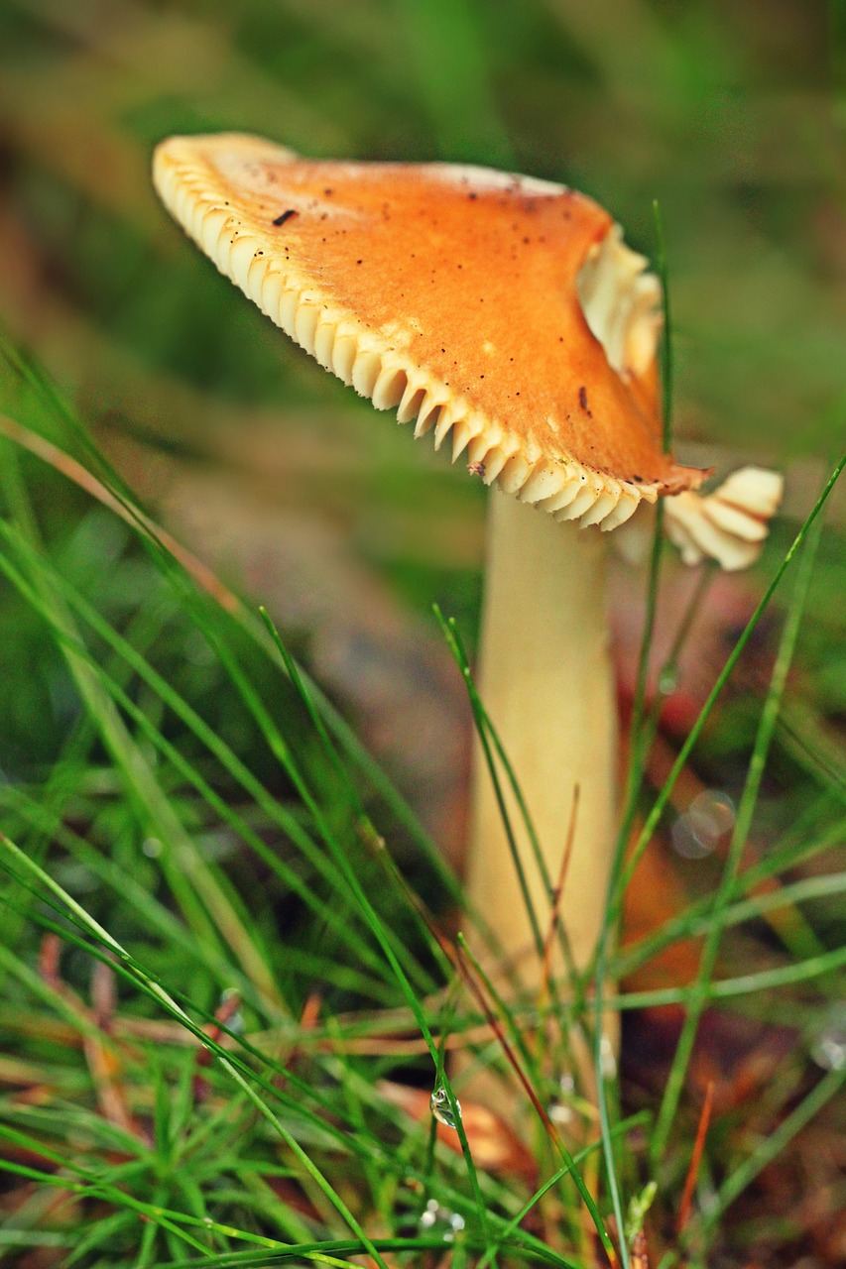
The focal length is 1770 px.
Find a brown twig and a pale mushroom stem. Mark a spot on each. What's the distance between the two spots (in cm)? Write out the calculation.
Brown twig: pixel (695, 1160), depth ~ 16.8 cm
Pale mushroom stem: pixel (543, 728), depth ~ 18.6 cm
Offset in the image plane ~ 4.2 cm
Depth offset = 18.6 - 16.8 = 1.8 cm
Straight-line distance = sqrt(offset in the image plane**2 + depth offset**2) = sqrt(4.2**2 + 1.8**2) = 4.6 cm
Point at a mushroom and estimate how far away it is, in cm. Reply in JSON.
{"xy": [510, 402], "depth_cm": 15.3}
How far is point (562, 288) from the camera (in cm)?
16.6
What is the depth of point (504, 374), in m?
0.155
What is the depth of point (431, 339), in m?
0.153
